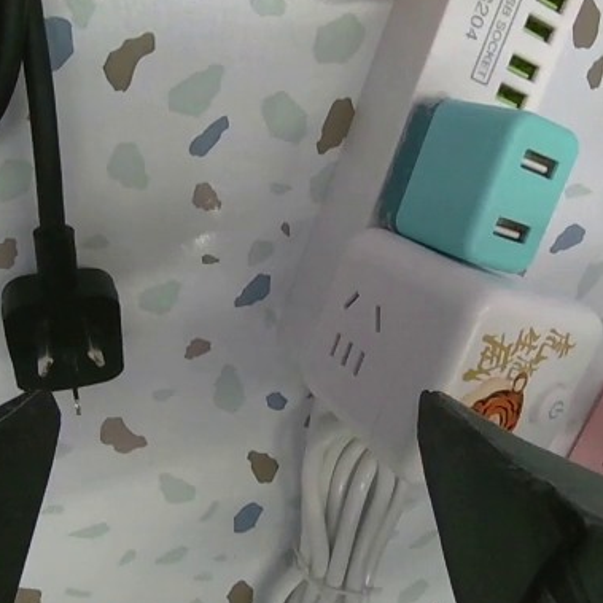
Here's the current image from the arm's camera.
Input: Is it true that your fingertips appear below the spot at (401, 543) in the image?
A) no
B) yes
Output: A
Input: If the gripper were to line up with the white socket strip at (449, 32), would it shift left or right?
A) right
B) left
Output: A
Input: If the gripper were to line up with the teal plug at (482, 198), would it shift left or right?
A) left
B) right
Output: B
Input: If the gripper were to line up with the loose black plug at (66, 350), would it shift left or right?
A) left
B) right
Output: A
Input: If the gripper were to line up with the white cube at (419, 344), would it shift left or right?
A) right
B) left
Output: A
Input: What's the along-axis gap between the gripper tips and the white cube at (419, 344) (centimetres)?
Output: 1.5 centimetres.
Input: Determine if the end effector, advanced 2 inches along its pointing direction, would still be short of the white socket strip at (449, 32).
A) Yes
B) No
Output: A
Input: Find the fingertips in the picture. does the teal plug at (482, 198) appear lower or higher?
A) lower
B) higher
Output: B
